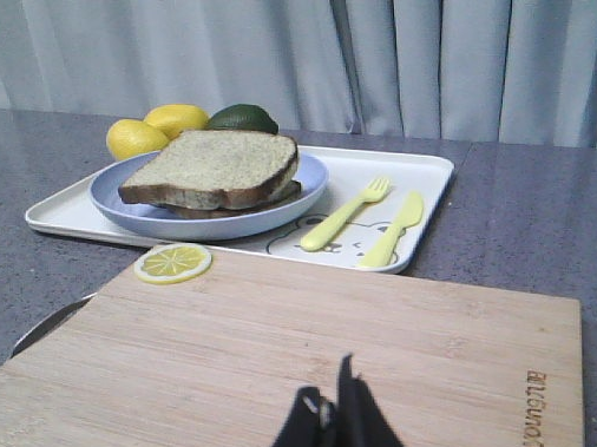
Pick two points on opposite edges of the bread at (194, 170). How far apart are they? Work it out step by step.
Real size ≈ 14.6 cm
Edge pixels: (137, 170), (296, 170)
Apparent size = 296 - 137 = 159 px
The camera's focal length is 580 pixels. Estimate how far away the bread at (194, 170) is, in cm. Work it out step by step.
Depth = focal length * real size / apparent size = 580 * 14.6 / 159 = 53.3 cm
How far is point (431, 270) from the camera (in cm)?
46.0
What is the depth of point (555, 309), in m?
0.376
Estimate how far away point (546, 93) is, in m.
0.677
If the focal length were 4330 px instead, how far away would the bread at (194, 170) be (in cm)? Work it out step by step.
Depth = focal length * real size / apparent size = 4330 * 14.6 / 159 = 397.6 cm
